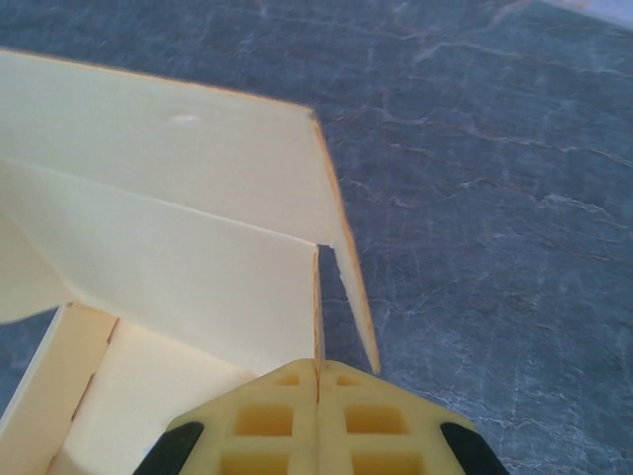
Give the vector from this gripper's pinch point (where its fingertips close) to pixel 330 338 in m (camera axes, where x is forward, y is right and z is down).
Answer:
(0.131, 0.006, 0.025)

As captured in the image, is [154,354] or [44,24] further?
[44,24]

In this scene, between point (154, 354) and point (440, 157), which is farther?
point (440, 157)

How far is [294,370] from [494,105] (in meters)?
0.251

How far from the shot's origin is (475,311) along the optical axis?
0.222 m

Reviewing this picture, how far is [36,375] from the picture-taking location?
205 mm

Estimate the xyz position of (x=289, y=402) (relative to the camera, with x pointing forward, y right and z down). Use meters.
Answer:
(0.071, -0.006, 0.031)

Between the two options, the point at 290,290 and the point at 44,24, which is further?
the point at 44,24

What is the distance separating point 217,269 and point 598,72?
29.2 centimetres

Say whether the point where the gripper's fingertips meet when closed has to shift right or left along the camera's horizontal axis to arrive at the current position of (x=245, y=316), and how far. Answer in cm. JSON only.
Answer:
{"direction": "left", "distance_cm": 3.1}

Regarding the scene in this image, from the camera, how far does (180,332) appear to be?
205 mm

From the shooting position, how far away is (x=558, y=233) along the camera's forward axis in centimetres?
23.2

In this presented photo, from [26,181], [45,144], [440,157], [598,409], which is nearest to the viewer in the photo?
[45,144]

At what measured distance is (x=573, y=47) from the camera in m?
0.276

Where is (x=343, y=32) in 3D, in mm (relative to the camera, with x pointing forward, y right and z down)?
(301, 18, -158)

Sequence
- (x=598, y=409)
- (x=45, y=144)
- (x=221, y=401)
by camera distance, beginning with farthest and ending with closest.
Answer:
(x=598, y=409) > (x=45, y=144) > (x=221, y=401)

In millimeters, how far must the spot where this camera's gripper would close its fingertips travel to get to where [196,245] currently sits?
65

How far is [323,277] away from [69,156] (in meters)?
0.153

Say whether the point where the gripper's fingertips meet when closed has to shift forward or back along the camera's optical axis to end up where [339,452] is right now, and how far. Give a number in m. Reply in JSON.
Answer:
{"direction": "back", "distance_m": 0.037}

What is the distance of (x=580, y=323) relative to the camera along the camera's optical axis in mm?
214

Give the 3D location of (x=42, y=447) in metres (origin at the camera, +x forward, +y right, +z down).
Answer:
(0.209, -0.151, 0.116)

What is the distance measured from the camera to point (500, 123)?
0.261 metres

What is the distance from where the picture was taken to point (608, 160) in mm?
244

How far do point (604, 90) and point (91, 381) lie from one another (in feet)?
1.264

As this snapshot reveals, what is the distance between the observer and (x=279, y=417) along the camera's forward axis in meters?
0.072

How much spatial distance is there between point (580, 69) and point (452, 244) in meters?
0.162
